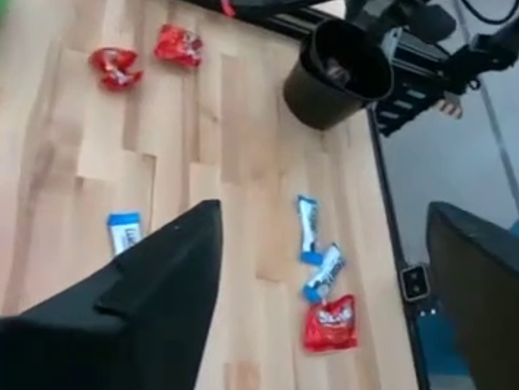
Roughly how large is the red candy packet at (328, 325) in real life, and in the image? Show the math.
Actual size ≈ 5.2 cm
Opposite edges: (326, 303), (331, 348)
Size in pixels = √((331 − 326)² + (348 − 303)²) = 45 px
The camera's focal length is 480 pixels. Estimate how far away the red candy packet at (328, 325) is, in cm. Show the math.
Depth = focal length × actual size / size in pixels = 480 × 5.2 / 45 = 55.5 cm
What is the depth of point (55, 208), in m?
0.499
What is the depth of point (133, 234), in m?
0.517
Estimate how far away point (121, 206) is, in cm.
53.5
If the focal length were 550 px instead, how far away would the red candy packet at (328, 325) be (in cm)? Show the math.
Depth = focal length × actual size / size in pixels = 550 × 5.2 / 45 = 63.6 cm
